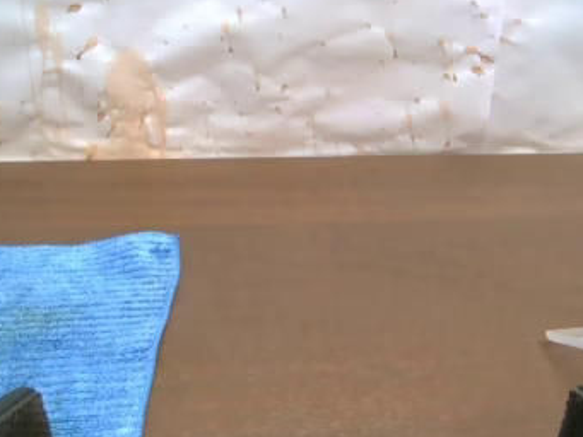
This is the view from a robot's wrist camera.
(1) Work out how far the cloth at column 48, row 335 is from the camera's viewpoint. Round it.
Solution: 0.36m
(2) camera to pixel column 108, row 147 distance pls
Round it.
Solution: 0.61m
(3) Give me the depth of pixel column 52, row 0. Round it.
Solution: 0.54m
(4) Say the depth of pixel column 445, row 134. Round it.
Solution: 0.63m
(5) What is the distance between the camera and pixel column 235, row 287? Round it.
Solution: 0.41m
